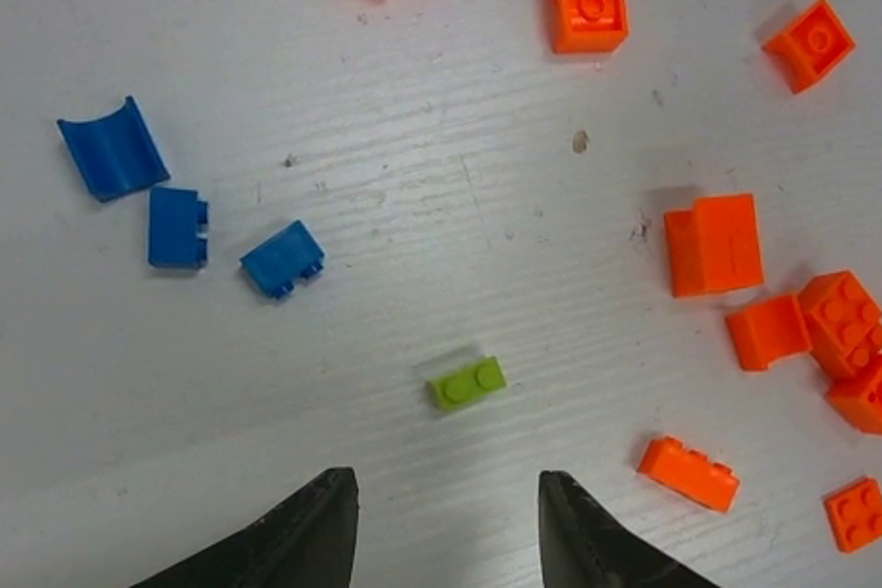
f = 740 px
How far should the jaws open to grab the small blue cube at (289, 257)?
1.0 centimetres
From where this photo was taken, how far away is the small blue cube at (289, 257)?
16.1 centimetres
